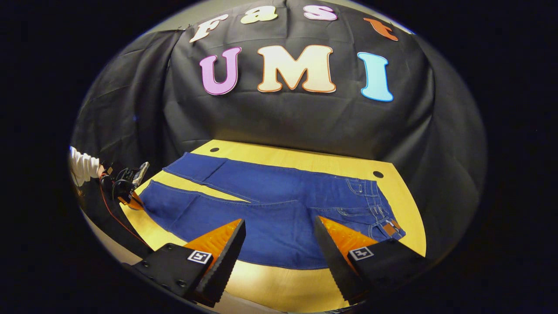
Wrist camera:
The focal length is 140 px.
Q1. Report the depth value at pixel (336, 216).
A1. about 34.3 cm

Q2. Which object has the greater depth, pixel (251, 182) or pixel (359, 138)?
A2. pixel (359, 138)

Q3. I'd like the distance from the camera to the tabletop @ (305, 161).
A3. about 63.2 cm

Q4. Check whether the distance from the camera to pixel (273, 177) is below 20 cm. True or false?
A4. false

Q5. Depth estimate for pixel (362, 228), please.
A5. about 29.1 cm

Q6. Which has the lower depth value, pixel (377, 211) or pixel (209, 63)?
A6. pixel (377, 211)

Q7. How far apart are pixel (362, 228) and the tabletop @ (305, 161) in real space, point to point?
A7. about 41.1 cm

